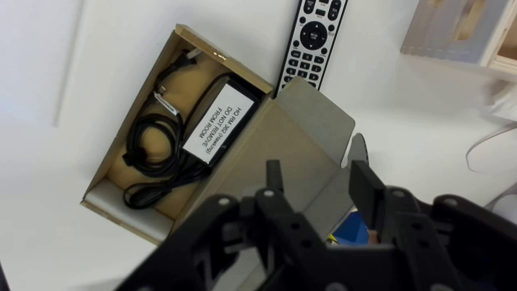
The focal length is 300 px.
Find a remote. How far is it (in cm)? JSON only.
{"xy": [311, 45], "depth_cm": 33.0}
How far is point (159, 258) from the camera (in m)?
0.088
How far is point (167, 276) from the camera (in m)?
0.082
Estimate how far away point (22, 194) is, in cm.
41.7
